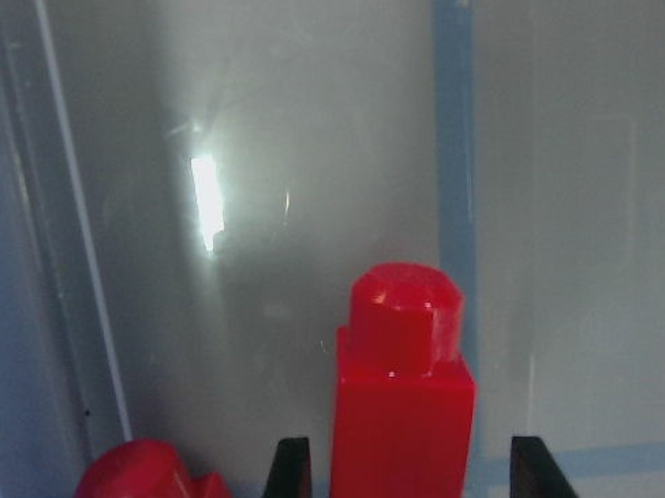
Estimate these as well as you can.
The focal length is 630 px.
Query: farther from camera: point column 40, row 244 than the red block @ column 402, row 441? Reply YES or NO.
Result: YES
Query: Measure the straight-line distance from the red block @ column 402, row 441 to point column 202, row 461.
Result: 6.9 cm
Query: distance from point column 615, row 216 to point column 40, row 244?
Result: 14.8 cm
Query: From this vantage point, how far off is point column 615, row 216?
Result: 16.5 cm
